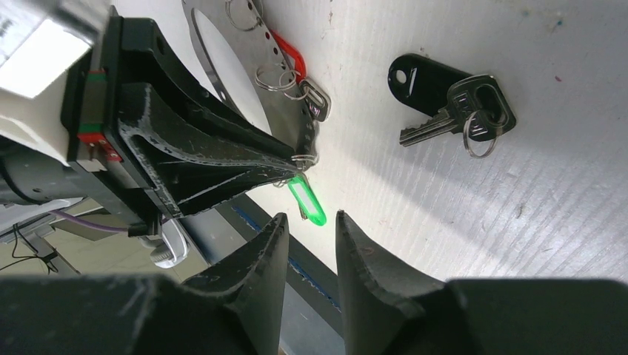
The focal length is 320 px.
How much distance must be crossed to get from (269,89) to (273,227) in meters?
0.127

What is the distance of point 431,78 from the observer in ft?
0.418

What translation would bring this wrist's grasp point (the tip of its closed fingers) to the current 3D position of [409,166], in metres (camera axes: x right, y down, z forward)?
(0.049, -0.025, 0.013)

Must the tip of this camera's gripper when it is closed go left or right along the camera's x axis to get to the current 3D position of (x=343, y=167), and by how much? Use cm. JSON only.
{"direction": "right", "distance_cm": 2.0}

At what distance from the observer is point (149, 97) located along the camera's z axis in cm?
12.6

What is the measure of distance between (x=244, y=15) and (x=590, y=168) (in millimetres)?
191

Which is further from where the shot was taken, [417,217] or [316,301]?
[316,301]

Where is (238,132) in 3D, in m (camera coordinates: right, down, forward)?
(-0.044, -0.028, 0.185)

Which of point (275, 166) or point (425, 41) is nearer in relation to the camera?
point (425, 41)

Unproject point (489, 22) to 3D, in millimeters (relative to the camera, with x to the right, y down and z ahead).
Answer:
(58, -52, 104)

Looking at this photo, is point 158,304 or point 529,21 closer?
point 158,304

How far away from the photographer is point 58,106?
0.365ft

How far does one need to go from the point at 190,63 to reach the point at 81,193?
18.5 centimetres

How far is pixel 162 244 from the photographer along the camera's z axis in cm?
94.0

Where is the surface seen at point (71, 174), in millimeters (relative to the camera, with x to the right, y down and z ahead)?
(-102, -3, 133)

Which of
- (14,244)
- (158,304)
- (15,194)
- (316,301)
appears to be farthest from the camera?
(14,244)

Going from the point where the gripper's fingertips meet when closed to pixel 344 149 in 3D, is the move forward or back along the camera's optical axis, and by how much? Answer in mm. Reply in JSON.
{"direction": "forward", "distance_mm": 45}

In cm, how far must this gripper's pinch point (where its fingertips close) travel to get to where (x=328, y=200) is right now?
9.0

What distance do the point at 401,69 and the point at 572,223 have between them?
0.287 ft

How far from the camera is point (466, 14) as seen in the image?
108 millimetres

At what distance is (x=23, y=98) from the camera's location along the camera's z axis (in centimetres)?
9.8

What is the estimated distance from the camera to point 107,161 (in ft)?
0.427

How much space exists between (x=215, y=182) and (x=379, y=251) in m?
0.132

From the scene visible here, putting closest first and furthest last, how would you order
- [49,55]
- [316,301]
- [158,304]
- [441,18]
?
[158,304], [49,55], [441,18], [316,301]

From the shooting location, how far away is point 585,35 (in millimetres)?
89

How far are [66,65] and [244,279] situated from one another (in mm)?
81

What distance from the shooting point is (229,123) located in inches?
7.11
